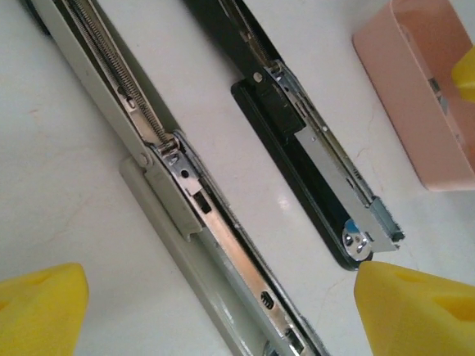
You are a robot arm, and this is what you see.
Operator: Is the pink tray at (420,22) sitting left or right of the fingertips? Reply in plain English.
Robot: To reach the pink tray at (420,22), the hand has to go right.
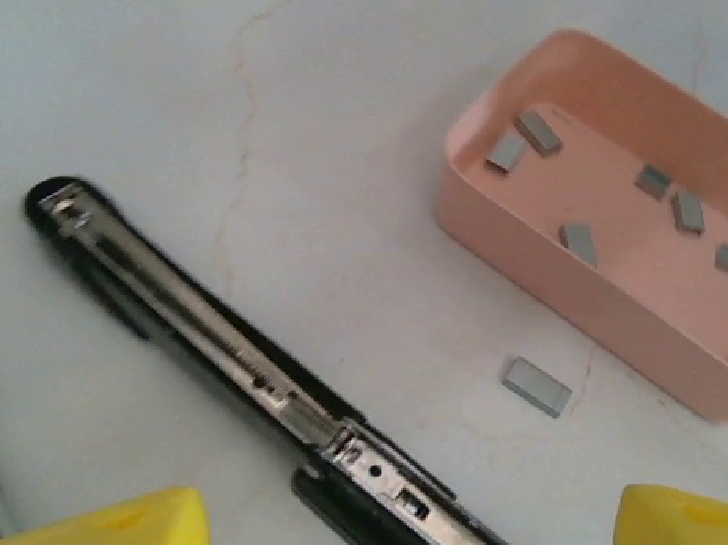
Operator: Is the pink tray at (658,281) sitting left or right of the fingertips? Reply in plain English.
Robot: To reach the pink tray at (658,281), the hand has to go right.
